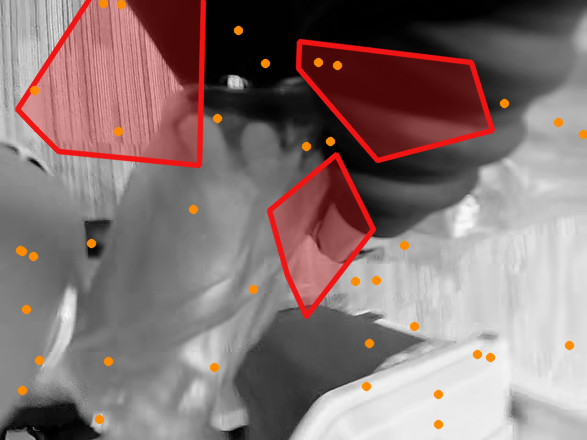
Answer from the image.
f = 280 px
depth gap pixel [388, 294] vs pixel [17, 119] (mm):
370
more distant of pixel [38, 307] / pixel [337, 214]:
pixel [38, 307]
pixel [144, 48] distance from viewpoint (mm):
541
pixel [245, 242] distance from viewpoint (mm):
106
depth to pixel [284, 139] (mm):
87
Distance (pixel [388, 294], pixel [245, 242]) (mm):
793
